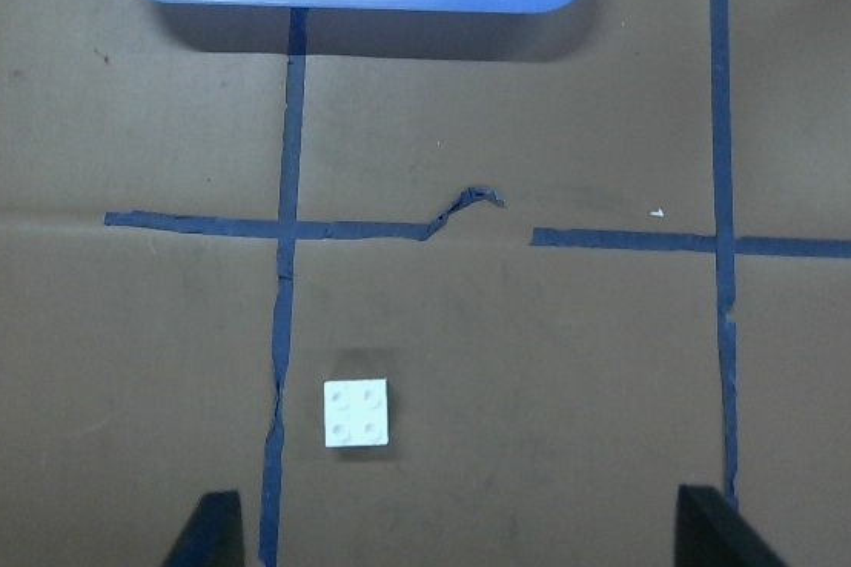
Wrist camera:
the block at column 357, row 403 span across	32 millimetres
